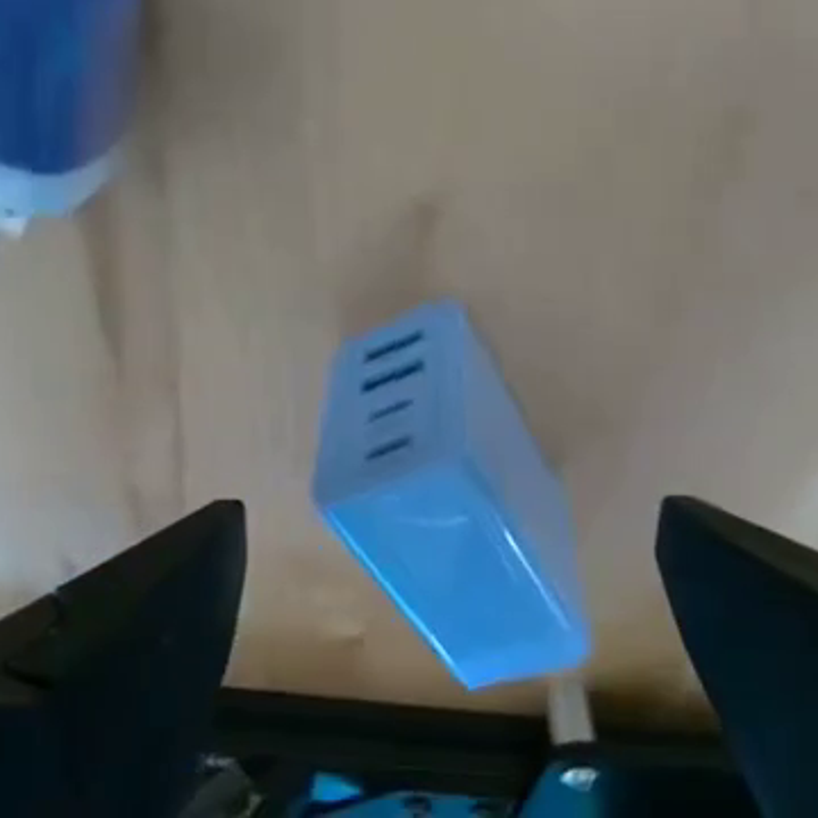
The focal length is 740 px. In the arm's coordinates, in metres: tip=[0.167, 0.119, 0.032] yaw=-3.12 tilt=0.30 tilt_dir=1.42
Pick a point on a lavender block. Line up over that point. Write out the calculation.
Lavender block: at (453, 535)
Spot straight below the gripper: (463, 529)
Error right in the image ≈ -0.002 m
Error up in the image ≈ 0.001 m
Image right, in the arm's axes = (cos(yaw), sin(yaw)) = (cos(-3.12), sin(-3.12)) = (-1.000, -0.022)
Image up, in the arm's axes = (-sin(yaw), cos(yaw)) = (0.022, -1.000)
Move = error right * image right + error up * image up = -0.002 * (-1.000, -0.022) + 0.001 * (0.022, -1.000) = (0.002, -0.001) m
Target = tip + move = (0.167, 0.119) + (0.002, -0.001) = (0.169, 0.118) m
Length of the move = sqrt(0.002^2 + (-0.001)^2) = 0.002 m
Lined up already (within 0.02 m)? 0.002 < 0.02, so yes
